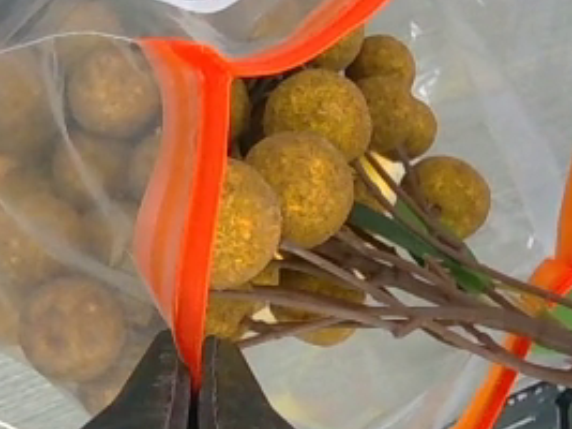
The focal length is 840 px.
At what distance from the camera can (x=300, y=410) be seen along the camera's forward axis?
45.5 cm

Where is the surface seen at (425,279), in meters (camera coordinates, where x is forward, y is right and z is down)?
(0.204, 0.033, 0.016)

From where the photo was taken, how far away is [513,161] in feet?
1.59

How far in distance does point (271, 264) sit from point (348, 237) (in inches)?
0.82

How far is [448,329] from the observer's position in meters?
0.20

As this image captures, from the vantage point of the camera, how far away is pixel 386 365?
47.4cm

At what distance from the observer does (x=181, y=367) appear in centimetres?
12.3

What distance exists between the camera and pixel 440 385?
48.9cm

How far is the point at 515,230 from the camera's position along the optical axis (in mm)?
496

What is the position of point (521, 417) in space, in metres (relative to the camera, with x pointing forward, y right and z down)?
(0.540, 0.147, 0.128)

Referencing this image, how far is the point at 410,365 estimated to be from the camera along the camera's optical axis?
1.573ft

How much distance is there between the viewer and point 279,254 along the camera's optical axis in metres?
0.19

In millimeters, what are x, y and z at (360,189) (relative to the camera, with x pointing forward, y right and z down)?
(209, 18, -6)

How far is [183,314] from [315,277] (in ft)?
0.24
